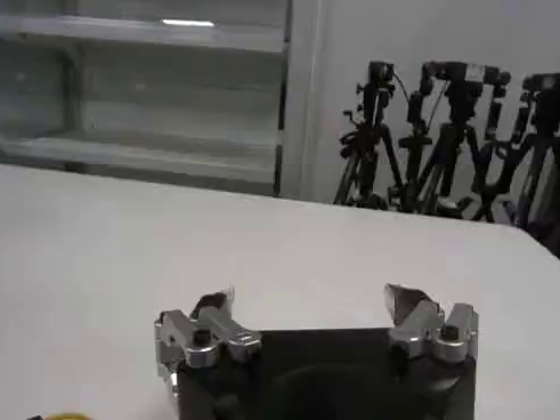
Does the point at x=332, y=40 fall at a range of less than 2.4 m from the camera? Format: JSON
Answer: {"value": true}
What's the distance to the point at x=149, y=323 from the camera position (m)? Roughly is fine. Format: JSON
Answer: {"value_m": 0.31}
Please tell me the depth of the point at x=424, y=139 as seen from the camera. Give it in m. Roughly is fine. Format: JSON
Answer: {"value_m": 1.10}
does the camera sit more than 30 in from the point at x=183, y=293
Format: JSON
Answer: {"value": false}
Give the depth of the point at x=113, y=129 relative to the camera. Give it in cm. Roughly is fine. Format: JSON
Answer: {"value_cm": 158}
